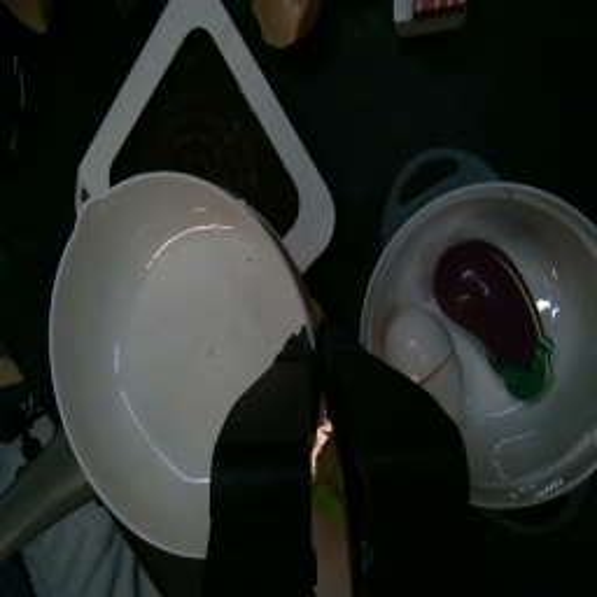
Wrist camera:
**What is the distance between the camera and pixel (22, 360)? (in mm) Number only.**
356

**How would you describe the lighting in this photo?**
Very dim

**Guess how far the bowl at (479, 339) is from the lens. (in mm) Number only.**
191

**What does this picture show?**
A dark gripper reaches over a dark surface holding an empty white pan and a white bowl with a toy eggplant and a white egg-like object inside.

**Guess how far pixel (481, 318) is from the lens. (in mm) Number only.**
185

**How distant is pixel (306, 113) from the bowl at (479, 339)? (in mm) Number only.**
139

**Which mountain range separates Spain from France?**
The Pyrenees

